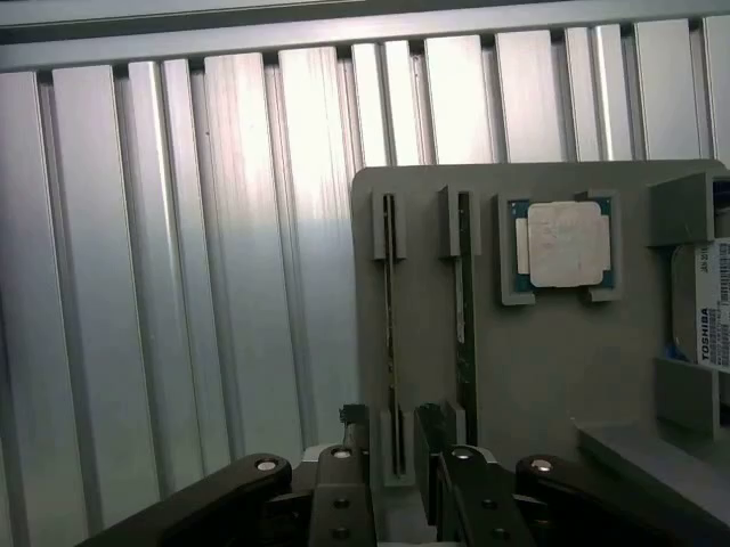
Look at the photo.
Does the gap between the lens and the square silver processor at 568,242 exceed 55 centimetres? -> No.
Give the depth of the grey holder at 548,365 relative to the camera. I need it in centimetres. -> About 24.0 centimetres.
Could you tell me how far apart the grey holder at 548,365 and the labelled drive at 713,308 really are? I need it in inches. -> About 3.1 inches.
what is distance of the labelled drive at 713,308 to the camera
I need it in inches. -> About 8.2 inches.
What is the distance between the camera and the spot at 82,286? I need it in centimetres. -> About 23.6 centimetres.
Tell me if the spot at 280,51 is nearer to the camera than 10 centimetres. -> No.
